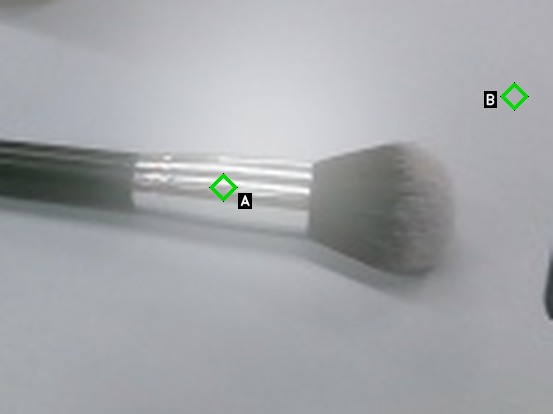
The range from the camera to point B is 30.0 cm.
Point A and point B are 12.6 cm apart.
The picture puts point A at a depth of 22.9 cm.
